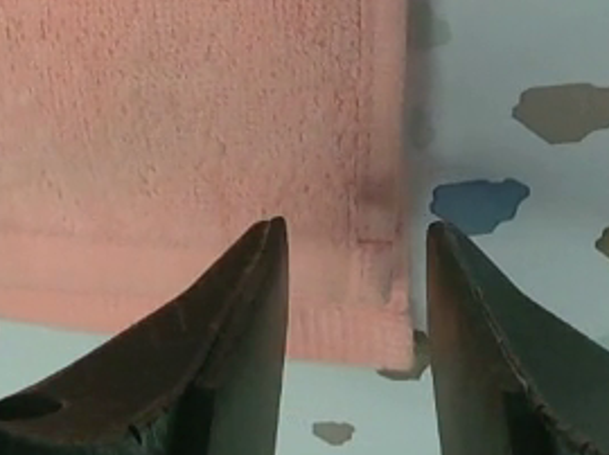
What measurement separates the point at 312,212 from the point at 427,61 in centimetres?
3.9

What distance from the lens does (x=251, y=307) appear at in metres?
0.11

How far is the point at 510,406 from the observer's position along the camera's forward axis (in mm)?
75

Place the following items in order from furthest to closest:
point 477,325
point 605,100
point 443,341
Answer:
point 605,100 > point 443,341 > point 477,325

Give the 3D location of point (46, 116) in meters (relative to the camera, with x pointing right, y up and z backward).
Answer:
(-0.052, 0.023, -0.183)

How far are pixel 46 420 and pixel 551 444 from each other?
0.129ft

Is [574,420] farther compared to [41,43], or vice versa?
[41,43]

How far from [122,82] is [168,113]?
0.035 feet

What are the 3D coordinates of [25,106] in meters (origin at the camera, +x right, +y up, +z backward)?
(-0.057, 0.025, -0.183)

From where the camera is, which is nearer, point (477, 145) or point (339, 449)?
point (477, 145)

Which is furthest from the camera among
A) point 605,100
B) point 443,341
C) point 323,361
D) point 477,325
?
point 323,361

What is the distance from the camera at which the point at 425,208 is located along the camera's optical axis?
17.1 cm

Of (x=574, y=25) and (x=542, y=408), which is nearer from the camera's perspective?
(x=542, y=408)

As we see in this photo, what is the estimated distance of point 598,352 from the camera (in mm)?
91

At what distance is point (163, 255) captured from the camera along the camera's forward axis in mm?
194

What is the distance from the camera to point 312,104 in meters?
0.16

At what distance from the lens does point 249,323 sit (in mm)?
103

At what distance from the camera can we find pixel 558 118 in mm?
153

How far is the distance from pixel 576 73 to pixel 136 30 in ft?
0.27

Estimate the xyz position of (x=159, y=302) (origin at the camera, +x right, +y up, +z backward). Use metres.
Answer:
(-0.032, -0.016, -0.201)

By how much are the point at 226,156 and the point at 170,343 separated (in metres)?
0.08

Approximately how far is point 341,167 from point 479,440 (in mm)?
87

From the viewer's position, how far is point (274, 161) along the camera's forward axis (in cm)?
17.1
